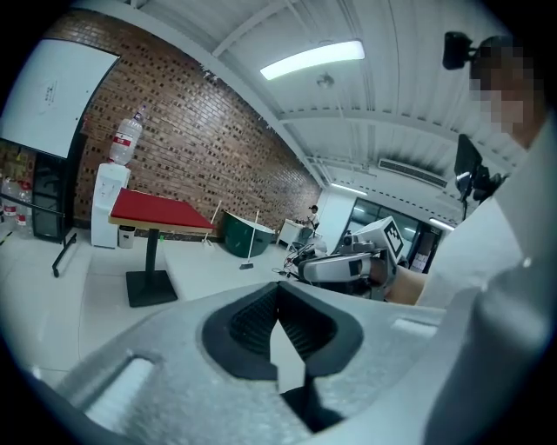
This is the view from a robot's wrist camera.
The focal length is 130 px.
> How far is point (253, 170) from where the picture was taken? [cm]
239.7
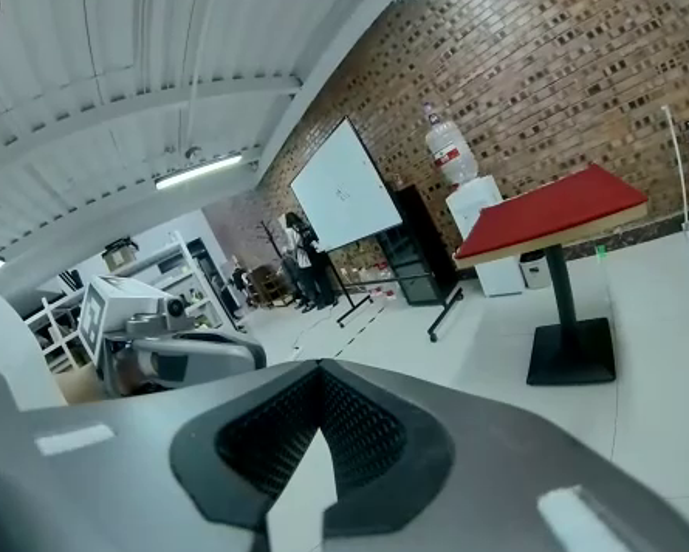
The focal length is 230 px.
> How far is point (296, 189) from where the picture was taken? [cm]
239.4
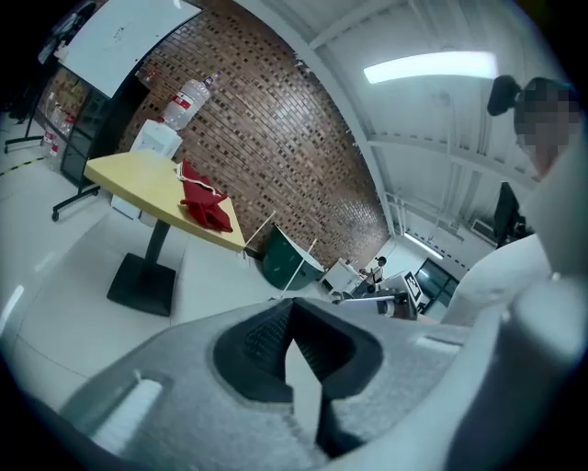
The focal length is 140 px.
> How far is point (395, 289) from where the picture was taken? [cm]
20.6
